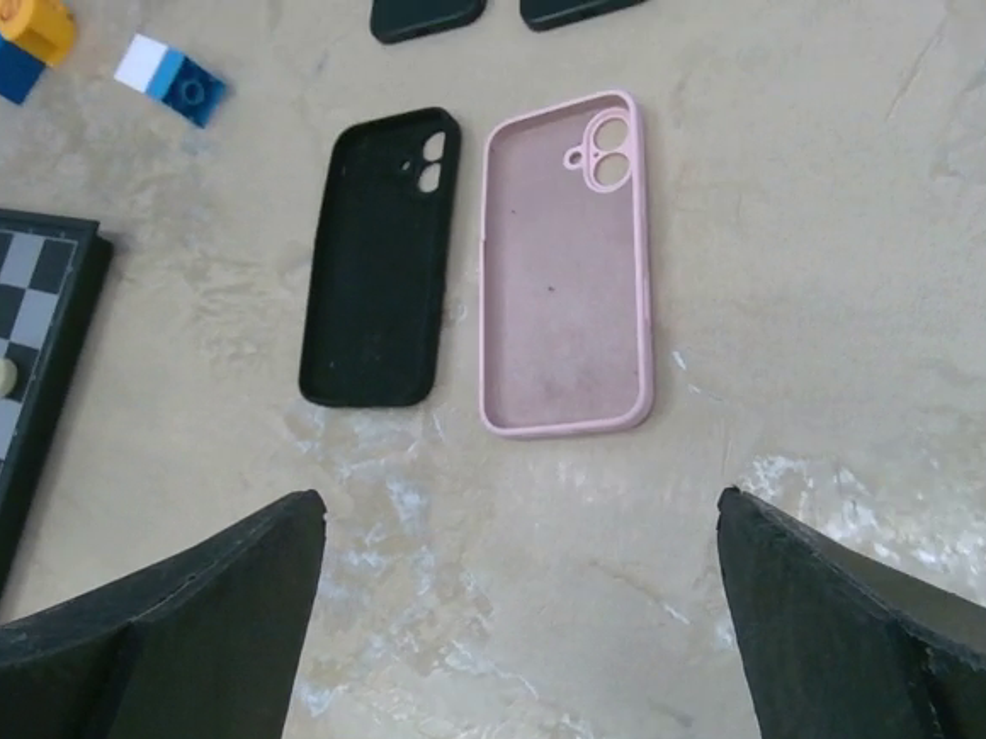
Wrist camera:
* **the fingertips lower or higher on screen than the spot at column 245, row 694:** Higher
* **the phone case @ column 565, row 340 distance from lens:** 0.32 m
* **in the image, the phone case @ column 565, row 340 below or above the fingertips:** Above
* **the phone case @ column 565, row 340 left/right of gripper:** Right
